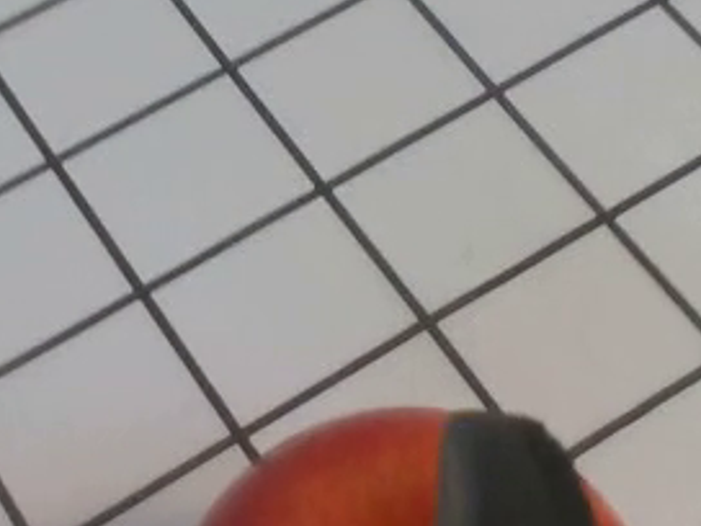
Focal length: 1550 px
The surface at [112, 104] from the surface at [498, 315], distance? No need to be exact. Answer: about 10 cm
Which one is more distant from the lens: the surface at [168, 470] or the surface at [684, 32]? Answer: the surface at [684, 32]
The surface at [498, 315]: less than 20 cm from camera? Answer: no
